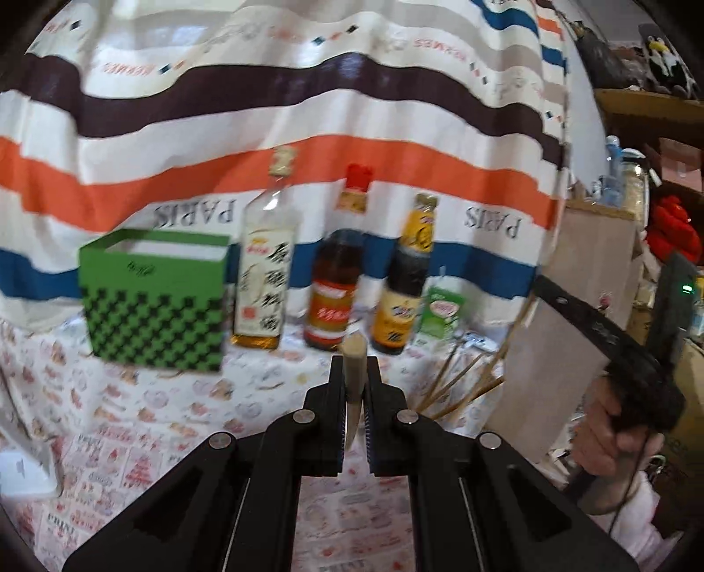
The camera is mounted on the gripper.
**Question:** Seen from the camera, in which direction would pushing the yellow-capped dark bottle at (404, 282) sideways never bring it nearer to the pale bottle at (263, 272): left or right?
[A] left
[B] right
**Answer:** B

**Question:** If the image were flipped left-to-right, on which side of the yellow-capped dark bottle at (404, 282) would the pale bottle at (263, 272) be, left or right?
[A] left
[B] right
**Answer:** B

